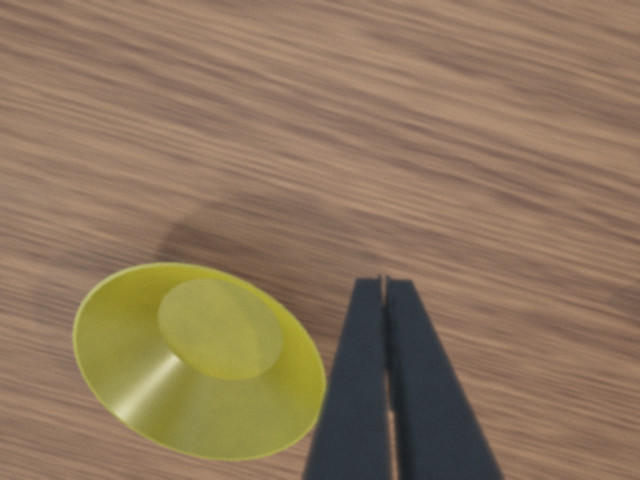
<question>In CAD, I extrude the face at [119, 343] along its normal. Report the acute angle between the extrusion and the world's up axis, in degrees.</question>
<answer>~49 degrees</answer>
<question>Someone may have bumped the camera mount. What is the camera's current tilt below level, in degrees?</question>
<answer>~59 degrees</answer>
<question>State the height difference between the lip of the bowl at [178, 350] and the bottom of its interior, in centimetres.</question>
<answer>~3.3 cm</answer>
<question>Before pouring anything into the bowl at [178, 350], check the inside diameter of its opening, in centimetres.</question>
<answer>~12.9 cm</answer>
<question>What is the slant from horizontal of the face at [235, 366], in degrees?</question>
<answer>~0 degrees</answer>
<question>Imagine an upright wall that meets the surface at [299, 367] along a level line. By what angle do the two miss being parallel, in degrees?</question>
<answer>~41 degrees</answer>
